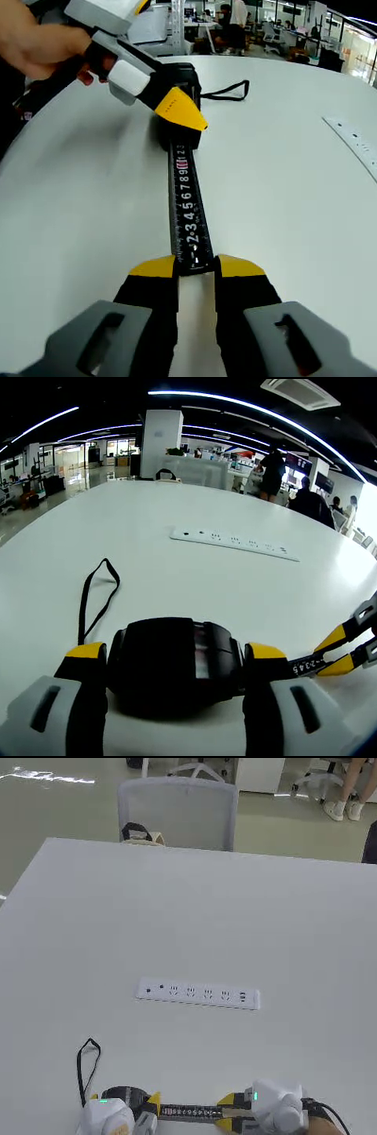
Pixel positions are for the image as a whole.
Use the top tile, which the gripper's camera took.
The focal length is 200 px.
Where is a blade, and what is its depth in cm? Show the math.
Pixel: (184, 202)
Edge pixels: (169, 208), (201, 201)
Size in the image = sqrt((201 - 169)^2 + (208 - 201)^2) = 33 px
True size ≈ 2.5 cm
Depth = focal length * true size / size in the image = 200 * 2.5 / 33 = 15.2 cm
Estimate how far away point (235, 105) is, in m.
0.310
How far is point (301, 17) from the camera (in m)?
4.237
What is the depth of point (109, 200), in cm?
16.6
